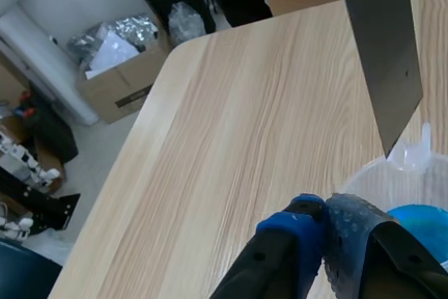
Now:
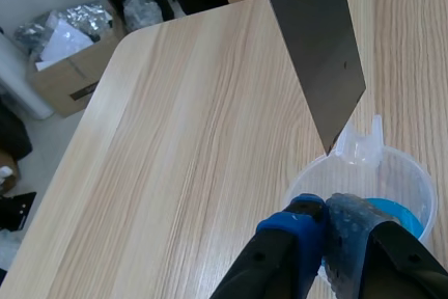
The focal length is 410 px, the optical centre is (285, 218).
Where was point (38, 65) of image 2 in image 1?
[88, 74]
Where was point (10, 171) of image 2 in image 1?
[58, 173]
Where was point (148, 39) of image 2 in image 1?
[198, 50]
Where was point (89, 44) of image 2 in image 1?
[135, 54]
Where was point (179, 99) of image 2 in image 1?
[228, 106]
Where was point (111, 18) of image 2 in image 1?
[156, 29]
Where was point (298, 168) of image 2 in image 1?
[343, 174]
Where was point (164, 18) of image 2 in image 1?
[206, 29]
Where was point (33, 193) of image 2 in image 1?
[77, 195]
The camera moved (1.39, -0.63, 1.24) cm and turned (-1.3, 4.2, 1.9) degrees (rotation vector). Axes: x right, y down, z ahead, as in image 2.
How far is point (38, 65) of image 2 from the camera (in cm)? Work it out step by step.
In image 1: (88, 74)
Lens distortion: small
Corrected for the turn = (88, 74) rotated by (1.3, -4.2, -1.9) degrees = (43, 65)
Disparity in x = 43 − 38 = 5 px, too small to triangulate
Depth ≈ 185.4 cm
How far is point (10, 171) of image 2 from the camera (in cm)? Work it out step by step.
In image 1: (58, 173)
Lens distortion: small
Corrected for the turn = (58, 173) rotated by (1.3, -4.2, -1.9) degrees = (15, 170)
Disparity in x = 15 − 10 = 5 px, too small to triangulate
Depth ≈ 176.4 cm
